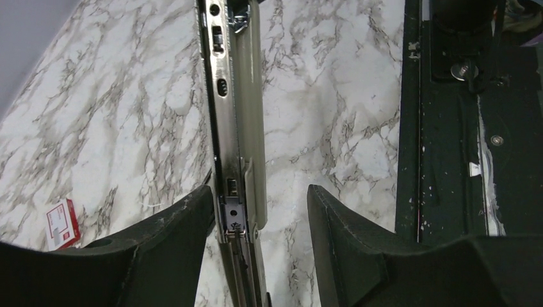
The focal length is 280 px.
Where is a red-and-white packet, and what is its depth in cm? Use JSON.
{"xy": [62, 222], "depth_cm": 38.6}
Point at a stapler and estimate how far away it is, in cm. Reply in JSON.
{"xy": [238, 115], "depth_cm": 15.2}
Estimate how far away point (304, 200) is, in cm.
33.1
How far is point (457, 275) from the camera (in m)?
0.04
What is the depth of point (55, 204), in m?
0.40
